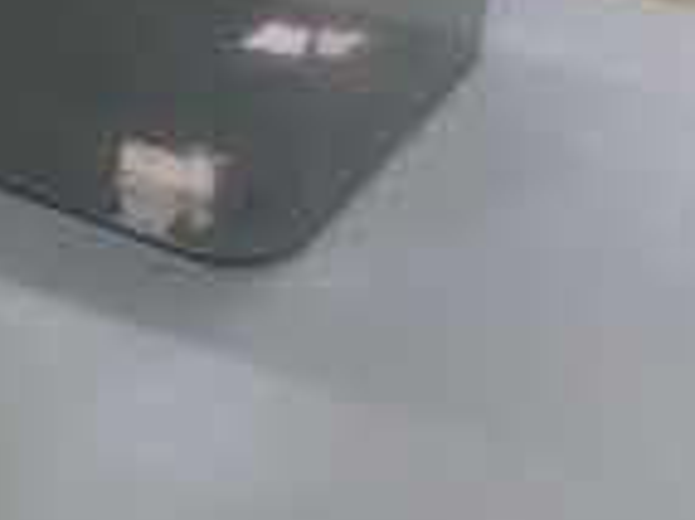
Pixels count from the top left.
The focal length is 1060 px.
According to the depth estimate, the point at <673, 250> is 27.2 cm from the camera.
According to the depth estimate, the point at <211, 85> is 22.5 cm from the camera.
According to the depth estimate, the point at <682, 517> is 20.3 cm from the camera.
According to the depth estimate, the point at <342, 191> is 27.2 cm from the camera.
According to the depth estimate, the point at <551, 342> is 24.0 cm from the camera.
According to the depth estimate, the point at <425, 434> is 21.6 cm from the camera.
